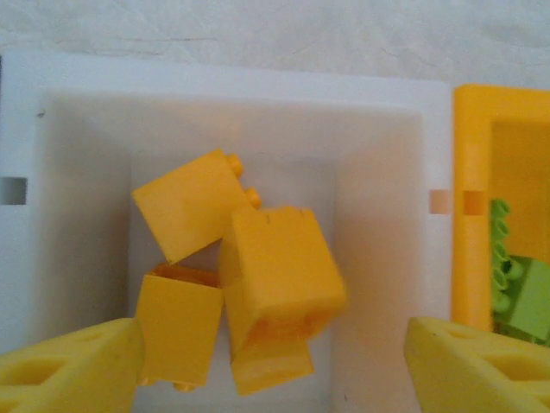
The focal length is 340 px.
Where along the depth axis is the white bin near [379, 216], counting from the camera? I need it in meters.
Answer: 0.122 meters.
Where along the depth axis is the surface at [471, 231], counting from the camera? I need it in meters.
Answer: 0.096 meters.
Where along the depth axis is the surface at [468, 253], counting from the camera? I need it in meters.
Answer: 0.096 meters.
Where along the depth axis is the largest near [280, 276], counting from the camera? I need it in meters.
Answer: 0.105 meters.
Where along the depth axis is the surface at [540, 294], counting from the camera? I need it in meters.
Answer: 0.148 meters.
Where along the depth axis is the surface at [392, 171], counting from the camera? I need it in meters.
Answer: 0.112 meters.
